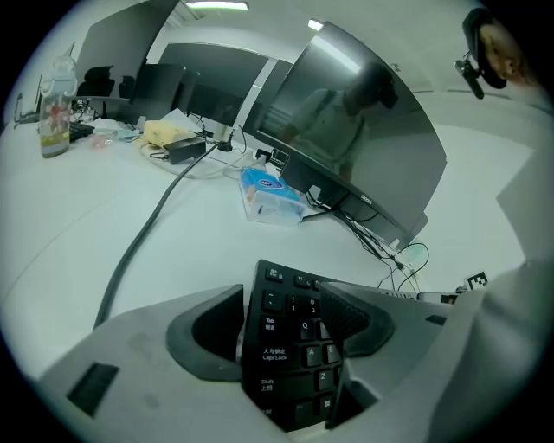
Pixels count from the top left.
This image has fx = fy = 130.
(1) the depth at pixel (221,294)?
a. 4 centimetres
b. 3 centimetres
c. 8 centimetres
d. 13 centimetres
Solution: c. 8 centimetres
(2) Work out how far pixel (364,192) is from the camera's viewpoint.
a. 52 centimetres
b. 28 centimetres
c. 95 centimetres
Solution: b. 28 centimetres
(3) Which of pixel (367,134) and pixel (218,141) is at the front, depth-wise?
a. pixel (367,134)
b. pixel (218,141)
Solution: a. pixel (367,134)
(4) I'd like the distance from the camera to pixel (338,205).
a. 87 centimetres
b. 189 centimetres
c. 18 centimetres
d. 40 centimetres
Solution: d. 40 centimetres
(5) Is pixel (301,253) more in the foreground than pixel (209,265)?
a. Yes
b. No
Solution: b. No
(6) Give me the direct distance from pixel (221,294) to pixel (218,141).
a. 68 centimetres
b. 104 centimetres
c. 245 centimetres
d. 160 centimetres
Solution: a. 68 centimetres
(7) Measure pixel (338,205) to pixel (301,253), straight line.
a. 11 centimetres
b. 18 centimetres
c. 43 centimetres
d. 28 centimetres
Solution: d. 28 centimetres
(8) How far would I have to move to get from pixel (209,265) to pixel (367,134) in a straight line?
a. 36 centimetres
b. 22 centimetres
Solution: a. 36 centimetres
